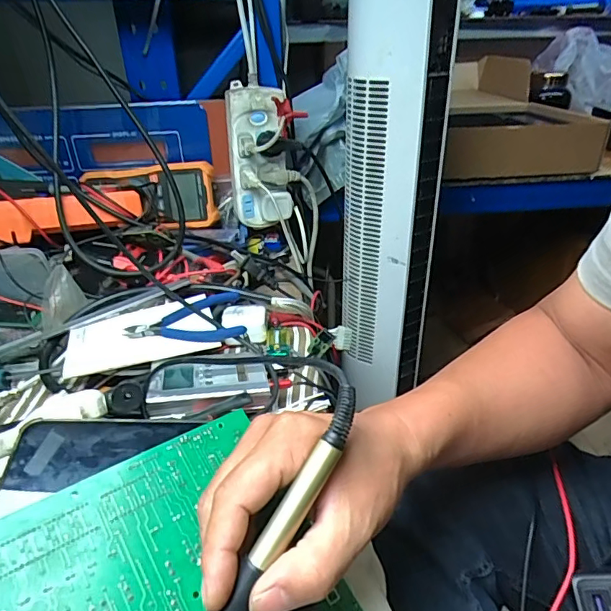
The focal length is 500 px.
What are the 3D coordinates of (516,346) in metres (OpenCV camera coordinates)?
(0.161, 0.031, 0.378)

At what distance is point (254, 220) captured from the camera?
70.5 cm

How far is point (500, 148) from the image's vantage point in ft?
2.649

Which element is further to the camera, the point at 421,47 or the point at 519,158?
the point at 519,158

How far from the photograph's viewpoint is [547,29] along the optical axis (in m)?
1.162

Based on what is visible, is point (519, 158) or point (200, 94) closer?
point (200, 94)

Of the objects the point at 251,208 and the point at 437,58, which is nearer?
the point at 437,58

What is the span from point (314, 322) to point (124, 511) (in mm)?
338

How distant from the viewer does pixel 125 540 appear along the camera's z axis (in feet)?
0.912

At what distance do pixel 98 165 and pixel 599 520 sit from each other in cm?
67.6

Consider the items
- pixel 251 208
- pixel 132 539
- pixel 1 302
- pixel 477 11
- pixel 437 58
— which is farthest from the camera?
pixel 477 11

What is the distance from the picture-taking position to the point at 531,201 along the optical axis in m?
0.887

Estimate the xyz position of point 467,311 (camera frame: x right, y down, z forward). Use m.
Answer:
(0.486, 0.018, 1.491)

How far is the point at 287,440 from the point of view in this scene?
0.241m

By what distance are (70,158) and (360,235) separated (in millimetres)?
424

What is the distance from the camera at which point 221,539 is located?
8.75 inches

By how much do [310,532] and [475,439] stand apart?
14.9 cm

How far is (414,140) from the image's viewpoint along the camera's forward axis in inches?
25.51

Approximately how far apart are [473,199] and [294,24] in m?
0.511

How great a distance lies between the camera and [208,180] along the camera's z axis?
650 mm

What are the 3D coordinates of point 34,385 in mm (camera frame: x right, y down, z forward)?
(-263, 78, 482)

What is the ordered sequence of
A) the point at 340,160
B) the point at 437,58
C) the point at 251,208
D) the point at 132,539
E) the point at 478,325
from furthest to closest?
the point at 478,325, the point at 340,160, the point at 251,208, the point at 437,58, the point at 132,539

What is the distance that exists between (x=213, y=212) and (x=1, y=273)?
0.853 ft
